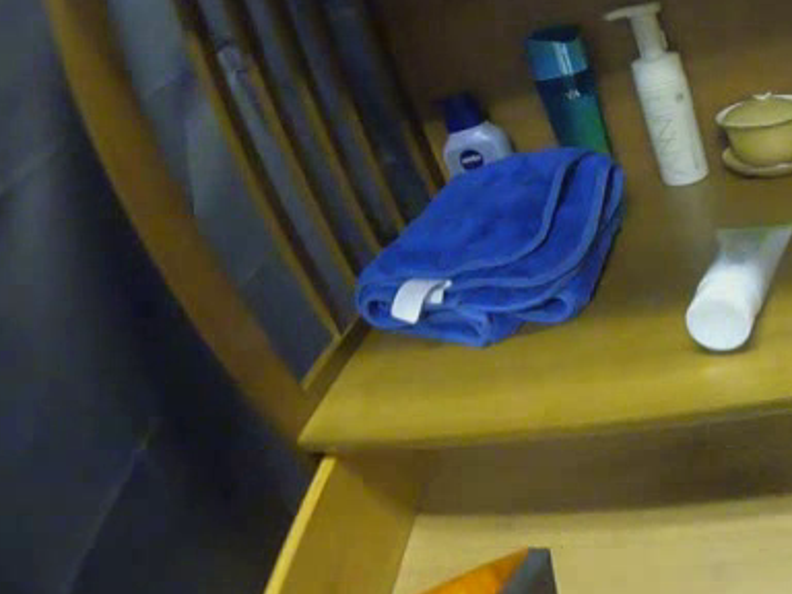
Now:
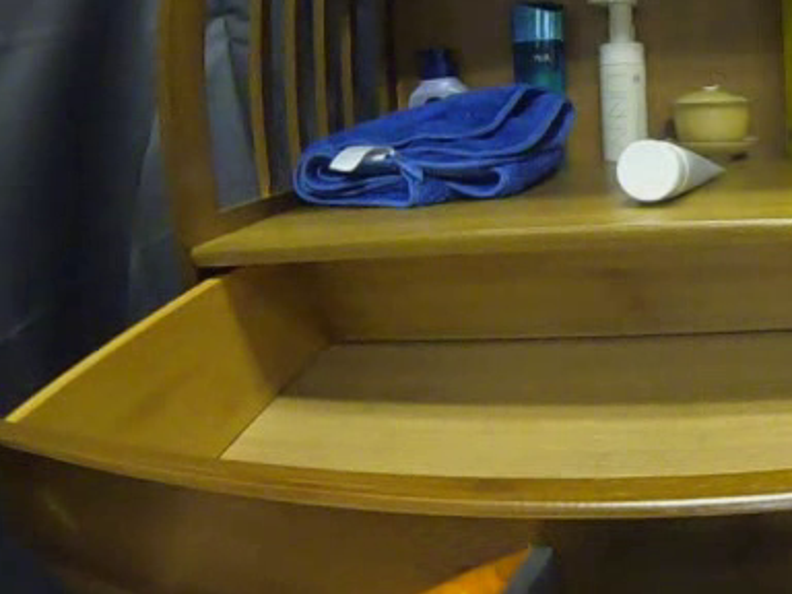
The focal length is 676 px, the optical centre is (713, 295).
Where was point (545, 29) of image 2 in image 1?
[566, 63]
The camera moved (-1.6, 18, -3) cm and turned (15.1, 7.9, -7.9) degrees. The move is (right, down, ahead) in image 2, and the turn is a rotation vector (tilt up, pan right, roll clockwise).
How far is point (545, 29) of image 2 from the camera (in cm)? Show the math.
In image 1: (566, 63)
Lens distortion: too large to triangulate
Depth ≈ 56.8 cm
